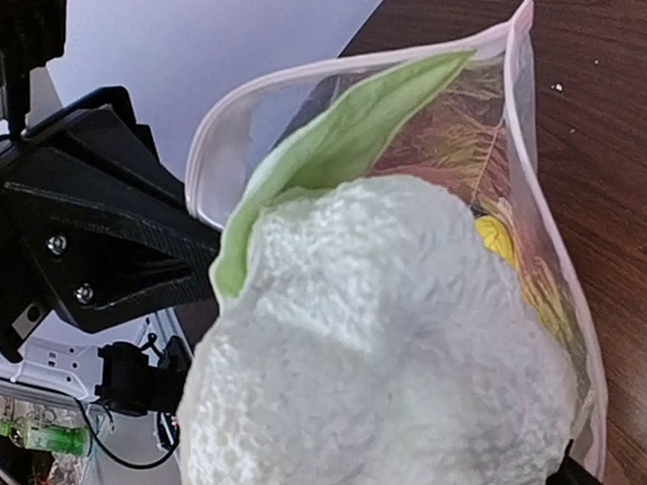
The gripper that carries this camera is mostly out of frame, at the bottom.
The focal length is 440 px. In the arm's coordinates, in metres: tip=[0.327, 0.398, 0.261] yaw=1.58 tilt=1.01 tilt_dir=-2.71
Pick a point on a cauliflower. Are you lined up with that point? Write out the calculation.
Cauliflower: at (377, 395)
Spot straight below the gripper: (390, 482)
Offset right in the image ≈ 0.019 m, ignoring height (the point only appears left of the landing spot because of the viewpoint)
Offset up in the image ≈ 0.017 m
Image right, in the arm's axes = (cos(yaw), sin(yaw)) = (cos(1.58), sin(1.58)) = (-0.009, 1.000)
Image up, in the arm's axes = (-sin(yaw), cos(yaw)) = (-1.000, -0.009)
Move = offset right × image right + offset up × image up = 0.019 × (-0.009, 1.000) + 0.017 × (-1.000, -0.009) = (-0.017, 0.019) m
New position = tip + move = (0.327, 0.398) + (-0.017, 0.019) = (0.310, 0.417) m
Length of the move = √((-0.017)² + 0.019²) = 0.025 m
Lined up (within 0.02 m)? 0.025 ≥ 0.02, so no
